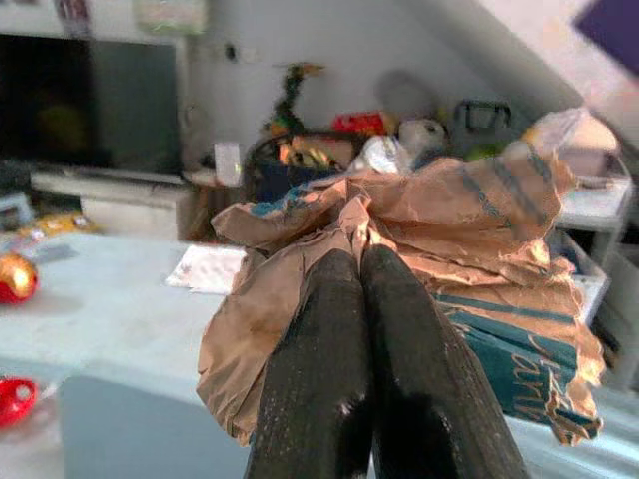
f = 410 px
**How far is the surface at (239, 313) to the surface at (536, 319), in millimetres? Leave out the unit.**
88

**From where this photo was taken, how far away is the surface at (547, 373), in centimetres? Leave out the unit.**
10

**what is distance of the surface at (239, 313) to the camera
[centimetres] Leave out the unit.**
12

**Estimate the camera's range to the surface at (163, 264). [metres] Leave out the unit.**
0.98

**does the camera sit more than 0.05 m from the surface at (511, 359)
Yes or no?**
Yes.

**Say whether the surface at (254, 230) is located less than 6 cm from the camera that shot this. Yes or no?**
No.

